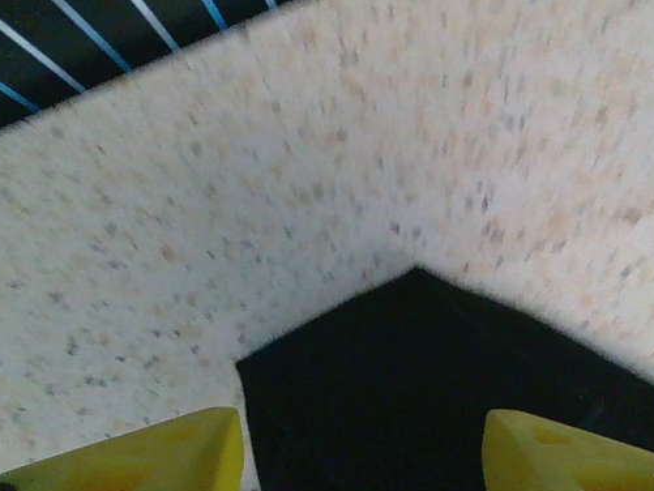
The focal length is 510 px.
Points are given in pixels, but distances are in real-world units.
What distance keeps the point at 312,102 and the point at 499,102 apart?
0.057m

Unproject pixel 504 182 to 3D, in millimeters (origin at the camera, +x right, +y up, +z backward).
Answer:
(51, 18, -143)

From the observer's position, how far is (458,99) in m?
0.150

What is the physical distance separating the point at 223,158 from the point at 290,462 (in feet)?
0.300

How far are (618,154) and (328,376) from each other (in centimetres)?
10.1

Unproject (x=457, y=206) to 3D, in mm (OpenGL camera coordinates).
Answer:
(37, 11, -144)

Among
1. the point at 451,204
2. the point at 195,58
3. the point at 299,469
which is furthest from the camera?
the point at 195,58

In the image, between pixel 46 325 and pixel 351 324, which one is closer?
pixel 351 324

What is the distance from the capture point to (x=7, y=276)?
0.168m

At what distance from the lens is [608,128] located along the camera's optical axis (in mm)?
140

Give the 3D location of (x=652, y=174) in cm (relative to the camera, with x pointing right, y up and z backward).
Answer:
(9.0, 2.0, -13.5)

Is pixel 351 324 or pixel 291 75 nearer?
pixel 351 324

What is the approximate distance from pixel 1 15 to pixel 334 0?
0.316 ft

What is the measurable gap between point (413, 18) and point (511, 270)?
8.4 centimetres

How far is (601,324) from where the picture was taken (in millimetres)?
130

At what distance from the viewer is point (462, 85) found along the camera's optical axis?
151mm

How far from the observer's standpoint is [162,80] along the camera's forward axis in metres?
0.171

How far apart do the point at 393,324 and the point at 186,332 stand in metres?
0.062

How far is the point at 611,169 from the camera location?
0.138 m

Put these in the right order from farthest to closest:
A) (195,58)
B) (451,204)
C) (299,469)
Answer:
(195,58) → (451,204) → (299,469)

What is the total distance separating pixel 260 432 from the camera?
0.449ft

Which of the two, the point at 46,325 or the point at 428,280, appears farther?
the point at 46,325

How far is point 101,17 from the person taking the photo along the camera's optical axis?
0.514ft
